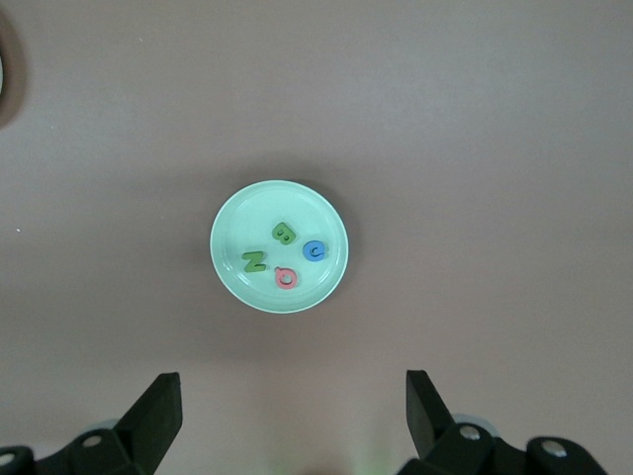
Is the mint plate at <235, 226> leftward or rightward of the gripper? left
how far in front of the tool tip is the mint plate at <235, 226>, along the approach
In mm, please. 406
